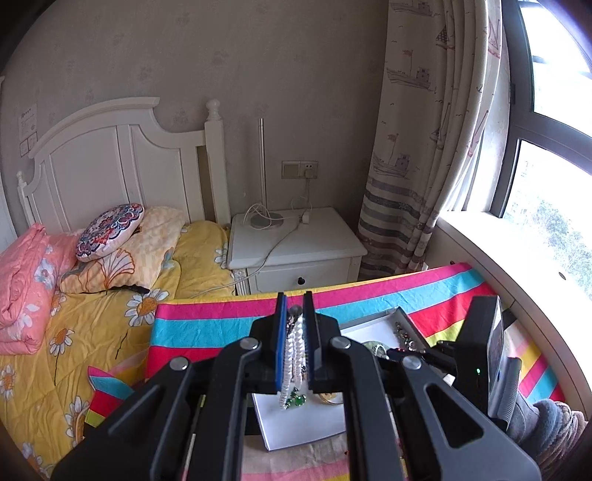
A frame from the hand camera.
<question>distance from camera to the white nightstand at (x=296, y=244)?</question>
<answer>It's roughly 0.882 m from the lens.</answer>
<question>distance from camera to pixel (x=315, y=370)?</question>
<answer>It's roughly 0.068 m from the lens.</answer>
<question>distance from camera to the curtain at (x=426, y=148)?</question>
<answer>It's roughly 0.681 m from the lens.</answer>
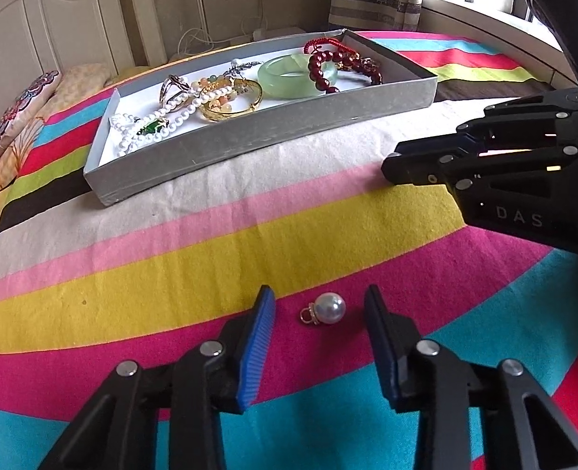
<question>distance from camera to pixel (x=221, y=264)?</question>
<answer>It's roughly 0.148 m from the lens.</answer>
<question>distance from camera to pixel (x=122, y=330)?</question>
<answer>It's roughly 0.129 m from the lens.</answer>
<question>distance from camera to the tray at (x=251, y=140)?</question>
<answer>It's roughly 0.191 m from the lens.</answer>
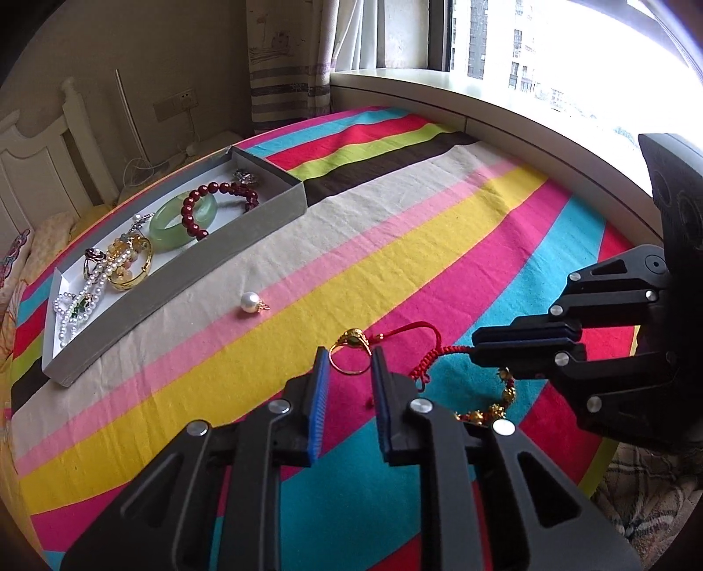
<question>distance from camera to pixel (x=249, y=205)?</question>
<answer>It's roughly 0.229 m from the lens.</answer>
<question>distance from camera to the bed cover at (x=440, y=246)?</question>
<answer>It's roughly 0.206 m from the lens.</answer>
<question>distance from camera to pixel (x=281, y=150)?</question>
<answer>It's roughly 0.342 m from the lens.</answer>
